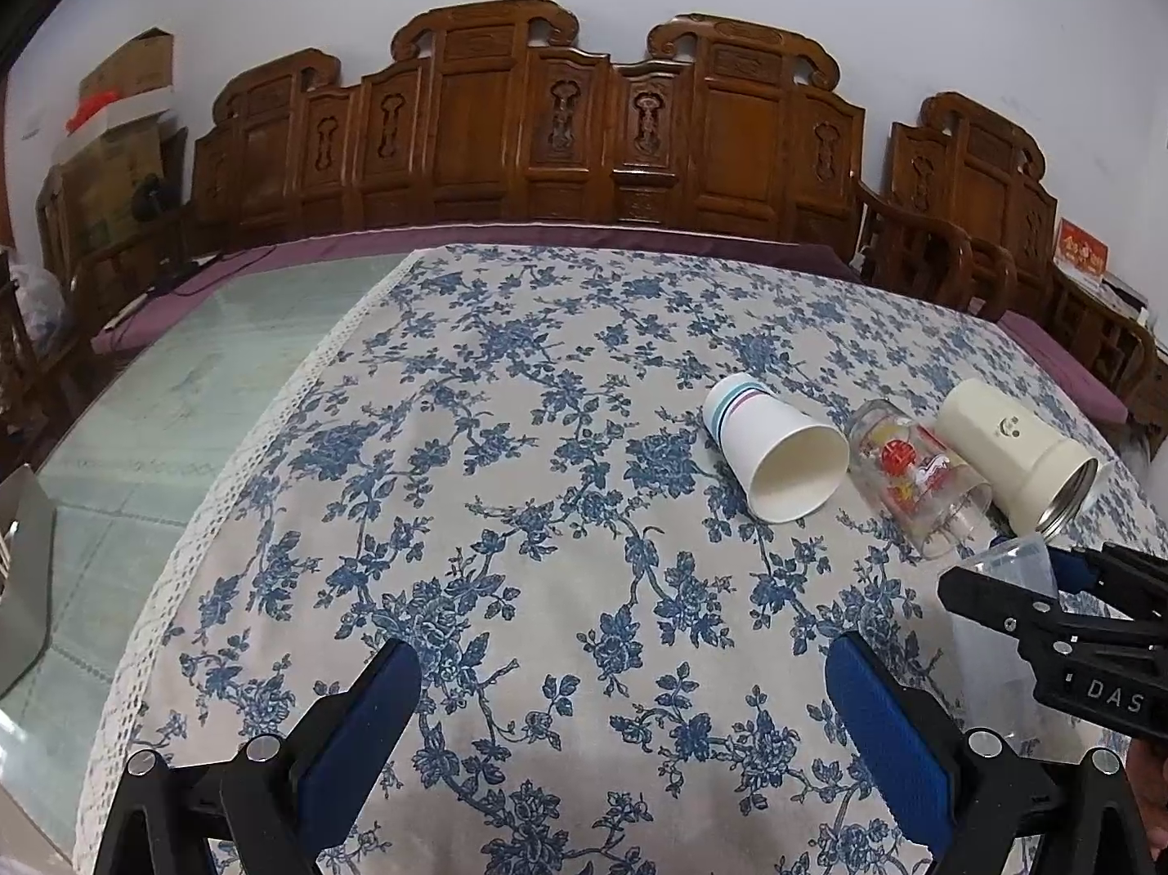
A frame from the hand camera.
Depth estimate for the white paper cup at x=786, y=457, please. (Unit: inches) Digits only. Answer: 11.1
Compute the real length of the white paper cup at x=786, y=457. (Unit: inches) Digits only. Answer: 3.9
